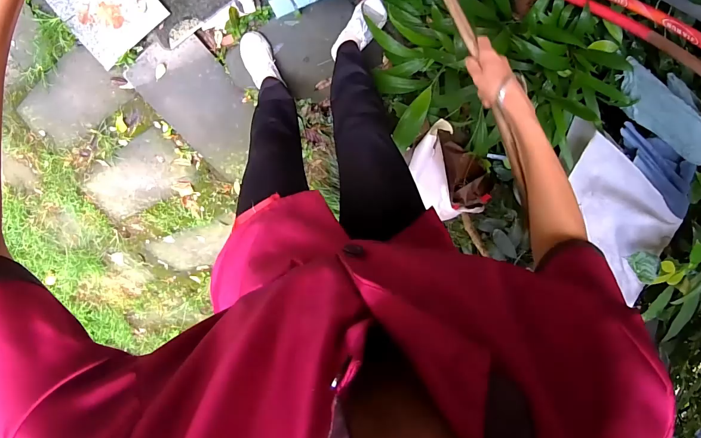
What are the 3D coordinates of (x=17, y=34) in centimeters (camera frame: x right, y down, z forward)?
(-126.0, -65.8, 81.4)

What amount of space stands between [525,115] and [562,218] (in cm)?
13.0

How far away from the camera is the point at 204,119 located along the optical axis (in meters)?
1.165

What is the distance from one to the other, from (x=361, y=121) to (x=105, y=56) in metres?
0.950

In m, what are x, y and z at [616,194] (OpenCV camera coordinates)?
(0.535, -0.025, 0.588)

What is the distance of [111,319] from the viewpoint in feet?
7.122

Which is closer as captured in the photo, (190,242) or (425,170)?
(425,170)

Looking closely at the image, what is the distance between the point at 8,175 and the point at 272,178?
1769 millimetres

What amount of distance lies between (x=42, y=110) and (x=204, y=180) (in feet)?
2.578

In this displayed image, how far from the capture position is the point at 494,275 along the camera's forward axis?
10.27 inches

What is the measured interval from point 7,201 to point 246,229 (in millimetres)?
1822

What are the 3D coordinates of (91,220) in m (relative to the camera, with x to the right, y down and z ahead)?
(-1.273, 0.052, 1.492)

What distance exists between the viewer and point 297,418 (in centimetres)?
15.8

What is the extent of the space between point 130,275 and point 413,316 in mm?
2194

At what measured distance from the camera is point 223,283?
0.492 metres

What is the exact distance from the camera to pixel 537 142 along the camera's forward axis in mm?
390

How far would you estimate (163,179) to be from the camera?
53.13 inches

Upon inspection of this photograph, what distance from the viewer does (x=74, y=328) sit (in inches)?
7.07

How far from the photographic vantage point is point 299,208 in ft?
1.736
